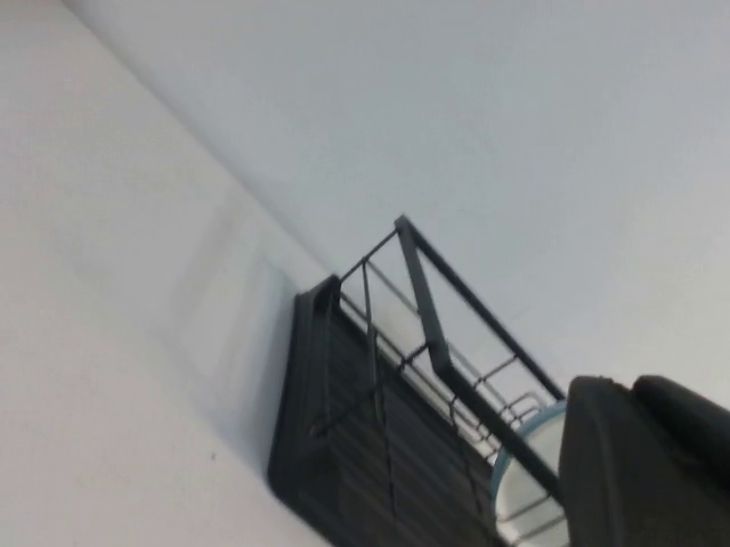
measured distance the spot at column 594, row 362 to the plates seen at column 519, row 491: 31.7 cm
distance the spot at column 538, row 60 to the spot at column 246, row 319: 43.5 cm
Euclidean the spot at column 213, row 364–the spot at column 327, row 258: 38.1 cm
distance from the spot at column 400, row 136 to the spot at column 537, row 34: 17.5 cm
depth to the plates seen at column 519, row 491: 59.5 cm
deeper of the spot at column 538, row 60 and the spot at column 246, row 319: the spot at column 538, row 60
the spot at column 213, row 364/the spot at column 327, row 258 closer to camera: the spot at column 213, row 364
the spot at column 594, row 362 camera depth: 86.0 cm
